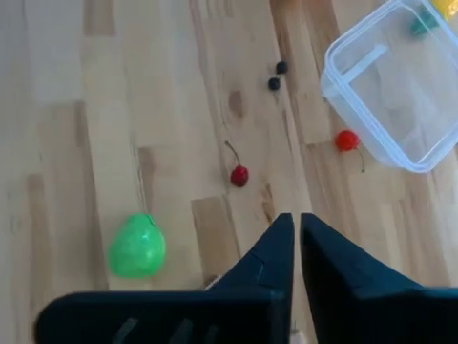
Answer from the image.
Question: On screen, must the small red stemmed fruit at (x=239, y=175) move down or up to reach the dark berry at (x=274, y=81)?
Answer: Up

Question: Getting the small red stemmed fruit at (x=239, y=175) to the green toy pear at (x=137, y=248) means moving it which way on screen, right or left?
Answer: Left

Question: To bring the dark berry to the green toy pear, is the motion to the right or to the left in the image?
Answer: Left

Question: Would you say the green toy pear is wider than 2 centimeters? True or false?
Answer: True

Question: Judging by the image, which way, down or up, should the small red stemmed fruit at (x=239, y=175) go to reach the green toy pear?
Answer: Down

